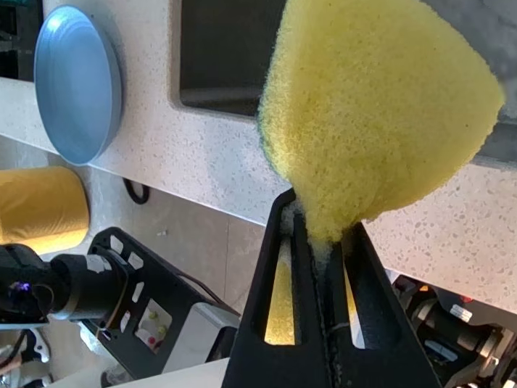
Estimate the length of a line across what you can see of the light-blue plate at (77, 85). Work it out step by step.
Actual span ≈ 19.4 cm
Endpoints: (75, 7), (80, 165)
Span in the image = √((80 − 75)² + (165 − 7)²) = 158 px
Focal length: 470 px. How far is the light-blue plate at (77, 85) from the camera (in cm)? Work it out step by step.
Depth = focal length × actual span / span in the image = 470 × 19.4 / 158 = 57.7 cm
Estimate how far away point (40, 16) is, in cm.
66.9
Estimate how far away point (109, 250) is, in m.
0.674
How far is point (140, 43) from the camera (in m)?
0.537
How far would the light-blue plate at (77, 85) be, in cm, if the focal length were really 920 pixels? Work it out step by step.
Depth = focal length × actual span / span in the image = 920 × 19.4 / 158 = 113.0 cm
